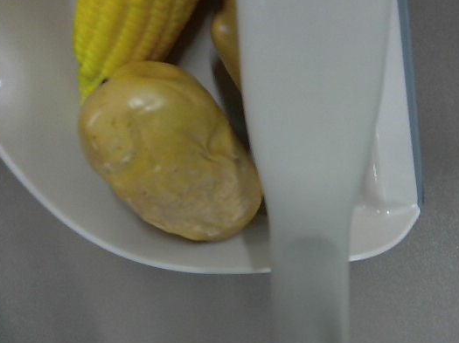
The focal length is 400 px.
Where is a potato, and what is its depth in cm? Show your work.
Location: (158, 138)
Opposite edges: (104, 81), (241, 228)
Apparent span = √((241 - 104)² + (228 - 81)²) = 201 px
Real span ≈ 8.1 cm
Depth = focal length · real span / apparent span = 400 · 8.1 / 201 = 16.1 cm
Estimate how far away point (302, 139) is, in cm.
11.6
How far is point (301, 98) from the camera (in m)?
0.114
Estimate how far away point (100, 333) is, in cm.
28.0
